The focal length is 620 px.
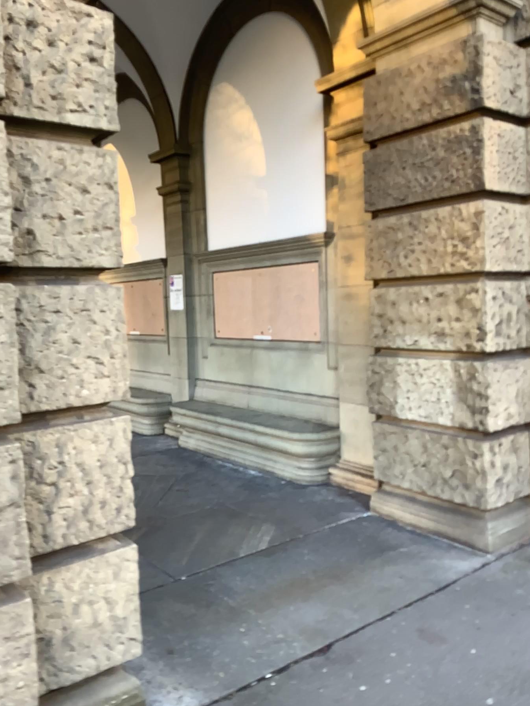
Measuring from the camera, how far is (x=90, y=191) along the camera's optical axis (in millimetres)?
2239

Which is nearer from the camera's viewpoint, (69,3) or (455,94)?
(69,3)

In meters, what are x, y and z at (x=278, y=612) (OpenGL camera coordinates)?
(0.07, -1.38, -3.30)

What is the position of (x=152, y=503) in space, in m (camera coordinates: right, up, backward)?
(-0.88, -1.18, -4.83)

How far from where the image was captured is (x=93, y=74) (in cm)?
222

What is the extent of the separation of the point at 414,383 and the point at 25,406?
294cm

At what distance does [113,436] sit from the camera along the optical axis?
7.79ft

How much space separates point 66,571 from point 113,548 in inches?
7.5

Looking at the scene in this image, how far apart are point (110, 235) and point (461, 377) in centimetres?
264

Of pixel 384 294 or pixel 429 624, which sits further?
pixel 384 294

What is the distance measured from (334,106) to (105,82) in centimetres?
295

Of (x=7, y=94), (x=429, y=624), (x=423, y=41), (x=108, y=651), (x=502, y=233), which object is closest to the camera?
(x=7, y=94)

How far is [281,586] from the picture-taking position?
3.59 m

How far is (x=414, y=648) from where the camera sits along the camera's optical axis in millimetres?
2964

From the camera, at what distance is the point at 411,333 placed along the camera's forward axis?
437 cm

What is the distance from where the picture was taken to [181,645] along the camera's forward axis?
300 cm

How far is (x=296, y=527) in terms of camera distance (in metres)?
4.43

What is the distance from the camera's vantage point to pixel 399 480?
4587 millimetres

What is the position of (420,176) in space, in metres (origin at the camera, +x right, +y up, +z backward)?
(1.06, 1.20, -4.19)

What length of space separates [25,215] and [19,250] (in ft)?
0.43

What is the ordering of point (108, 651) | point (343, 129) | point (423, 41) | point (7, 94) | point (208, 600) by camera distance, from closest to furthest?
1. point (7, 94)
2. point (108, 651)
3. point (208, 600)
4. point (423, 41)
5. point (343, 129)

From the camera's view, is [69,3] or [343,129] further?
[343,129]

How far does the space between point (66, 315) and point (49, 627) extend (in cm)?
113
